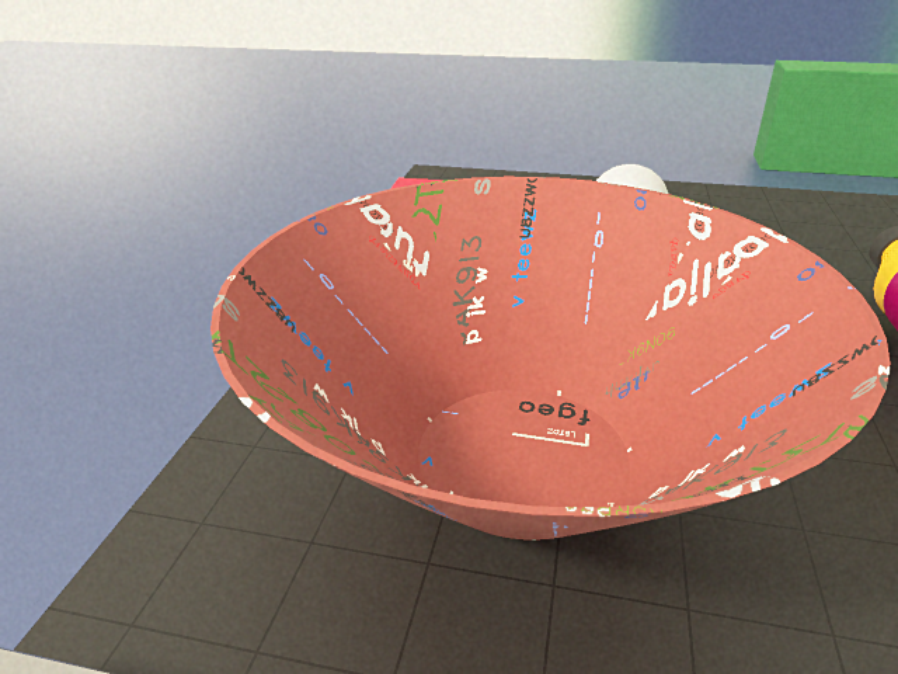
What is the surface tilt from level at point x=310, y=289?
52°.

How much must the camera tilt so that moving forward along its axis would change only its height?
58°.

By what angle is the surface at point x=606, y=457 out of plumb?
90°.

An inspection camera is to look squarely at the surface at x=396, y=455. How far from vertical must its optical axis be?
51°.

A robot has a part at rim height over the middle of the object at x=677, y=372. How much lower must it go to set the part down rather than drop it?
3.4 inches.

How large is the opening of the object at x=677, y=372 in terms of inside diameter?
9.0 inches.

